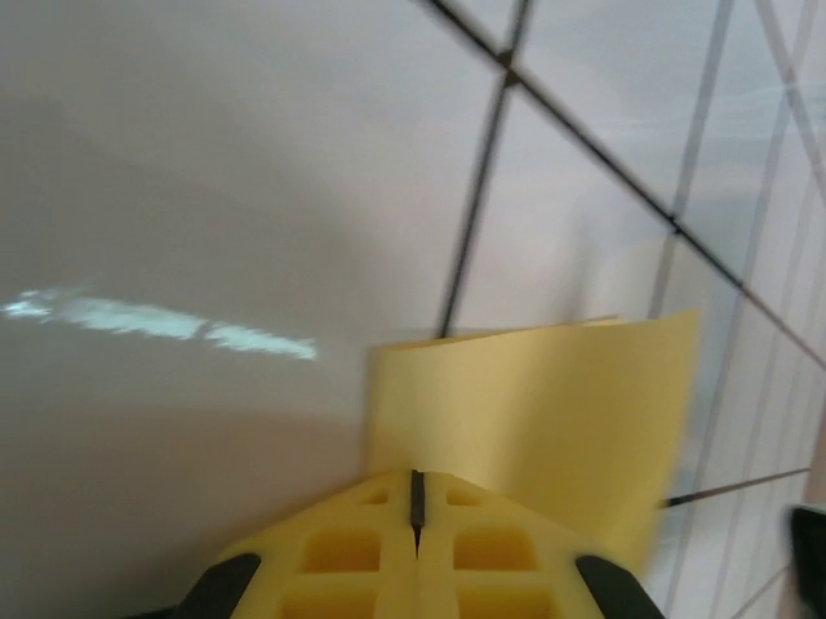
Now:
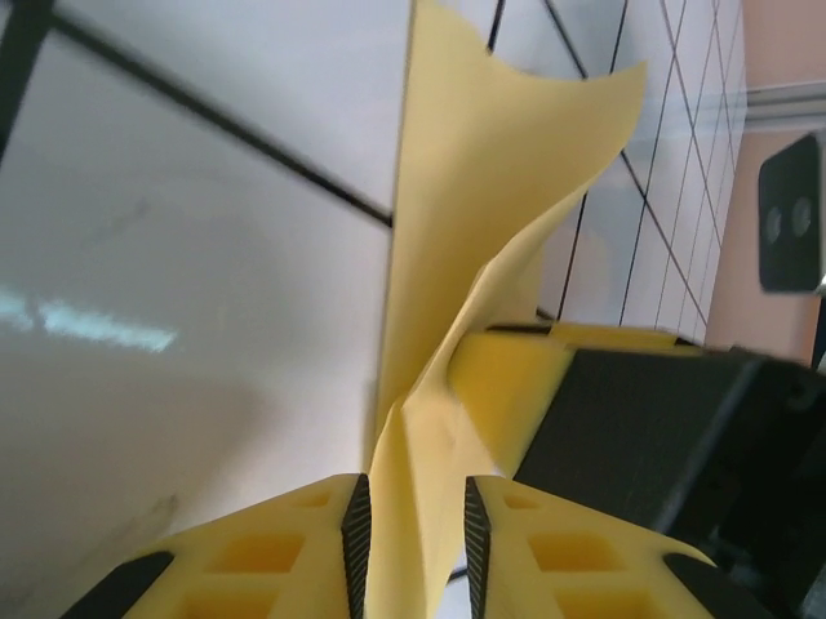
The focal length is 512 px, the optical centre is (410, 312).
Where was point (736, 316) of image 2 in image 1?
out of view
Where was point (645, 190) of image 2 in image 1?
[744, 277]
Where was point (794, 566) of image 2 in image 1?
out of view
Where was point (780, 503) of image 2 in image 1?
out of view
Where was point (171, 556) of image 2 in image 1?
on the gripper
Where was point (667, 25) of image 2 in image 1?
[780, 57]
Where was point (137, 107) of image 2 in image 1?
out of view
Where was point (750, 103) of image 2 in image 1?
out of view
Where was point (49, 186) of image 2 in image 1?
out of view
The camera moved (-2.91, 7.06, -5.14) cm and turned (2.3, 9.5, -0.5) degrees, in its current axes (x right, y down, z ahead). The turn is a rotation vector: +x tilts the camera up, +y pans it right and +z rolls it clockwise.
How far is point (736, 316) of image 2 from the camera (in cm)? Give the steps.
Same point in image 1: out of view, so can't triangulate
Depth by eye ≈ 63.4 cm
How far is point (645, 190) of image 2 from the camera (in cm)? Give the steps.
Same point in image 1: (744, 277)
Lens distortion: small
With the camera's turn undone = (744, 277) rotated by (-2.3, -9.5, 0.5) degrees = (634, 302)
Shift in y = 302 - 190 = 112 px
Pixels from centre = 302 - 312 = -10 px
Depth = (focal length · move down - pixels from centre · move ahead) / shift = (512 · 7.06 - (-10) · (-5.14)) / 112 = (3614.72 - 51.4) / 112 = 3563.32 / 112 = 31.8 cm
